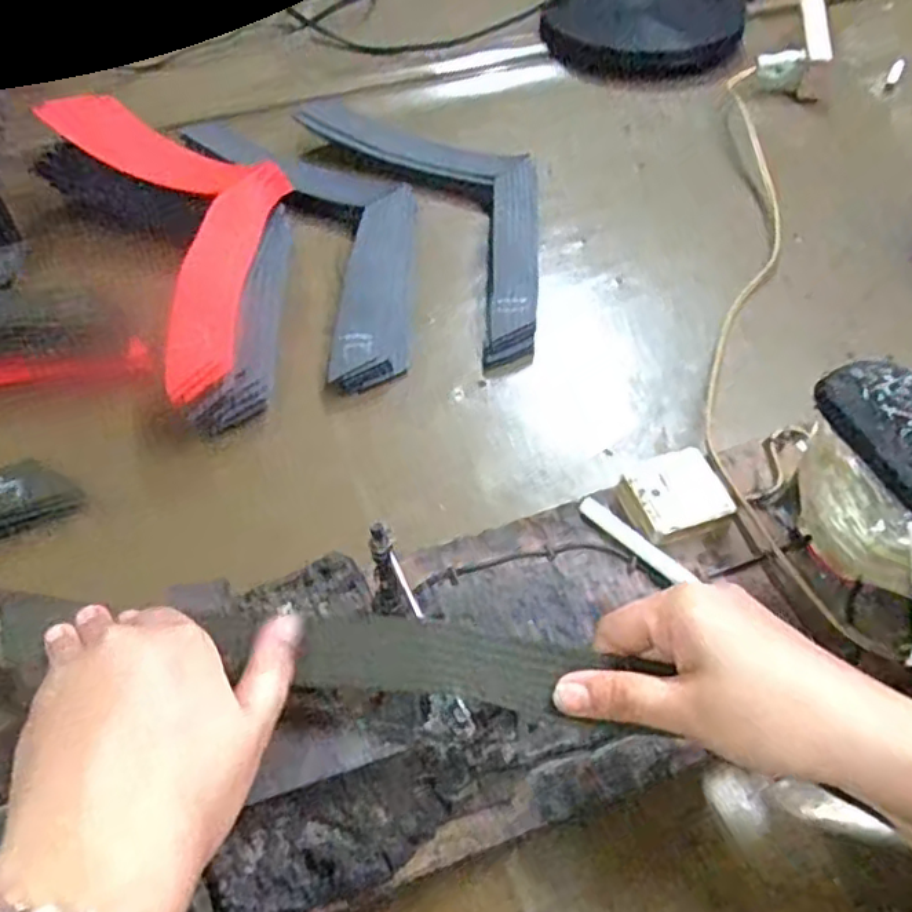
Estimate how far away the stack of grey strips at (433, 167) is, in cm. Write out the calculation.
Edges: (338, 101), (530, 358)
Real size ≈ 26.8 cm
Size in the image = sqrt((530 - 338)^2 + (358 - 101)^2) = 321 px
Focal length ≈ 800 px
Depth = focal length * real size / size in the image = 800 * 26.8 / 321 = 66.8 cm
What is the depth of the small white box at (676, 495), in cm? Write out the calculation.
Edges: (626, 518), (719, 477)
Real size ≈ 5.5 cm
Size in the image = sqrt((719 - 626)^2 + (518 - 477)^2) = 102 px
Depth = focal length * real size / size in the image = 800 * 5.5 / 102 = 43.1 cm
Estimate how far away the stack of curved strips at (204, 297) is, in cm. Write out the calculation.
Edges: (97, 95), (250, 419)
Real size ≈ 26.5 cm
Size in the image = sqrt((250 - 97)^2 + (419 - 95)^2) = 358 px
Depth = focal length * real size / size in the image = 800 * 26.5 / 358 = 59.2 cm
